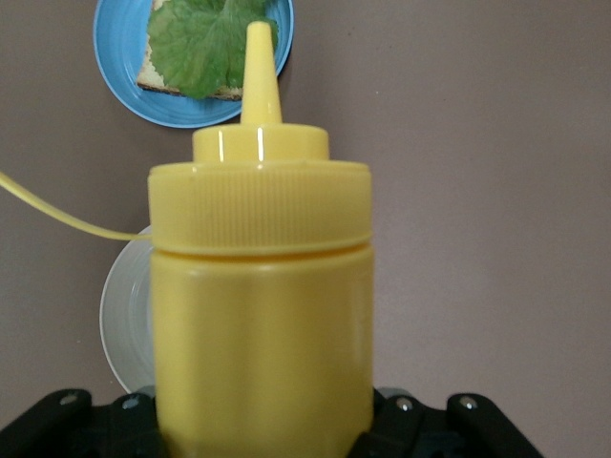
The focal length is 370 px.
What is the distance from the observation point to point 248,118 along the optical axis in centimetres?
8.9

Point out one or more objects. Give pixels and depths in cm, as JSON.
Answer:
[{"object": "blue plate", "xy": [120, 57], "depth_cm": 37.1}, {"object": "yellow squeeze bottle", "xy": [263, 306], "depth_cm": 7.5}]

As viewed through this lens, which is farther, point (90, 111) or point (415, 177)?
point (90, 111)

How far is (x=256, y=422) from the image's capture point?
7.9 cm

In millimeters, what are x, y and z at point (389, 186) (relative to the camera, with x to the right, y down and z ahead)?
(79, -42, 355)

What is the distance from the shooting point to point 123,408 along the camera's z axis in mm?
105

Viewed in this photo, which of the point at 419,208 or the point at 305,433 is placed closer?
the point at 305,433

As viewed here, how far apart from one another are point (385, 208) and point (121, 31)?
320 mm

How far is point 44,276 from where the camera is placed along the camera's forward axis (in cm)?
38.1

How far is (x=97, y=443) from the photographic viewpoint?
9.5 cm

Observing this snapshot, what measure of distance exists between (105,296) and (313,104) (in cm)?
27.4

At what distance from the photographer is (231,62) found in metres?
0.346

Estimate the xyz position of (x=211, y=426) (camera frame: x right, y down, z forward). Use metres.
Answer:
(-0.021, 0.043, 0.081)

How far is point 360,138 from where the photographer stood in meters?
0.360

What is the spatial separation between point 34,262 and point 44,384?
0.125 m

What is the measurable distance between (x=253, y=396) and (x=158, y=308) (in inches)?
1.14

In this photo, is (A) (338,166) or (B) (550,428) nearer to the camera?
(A) (338,166)

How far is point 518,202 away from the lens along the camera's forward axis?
0.343 m
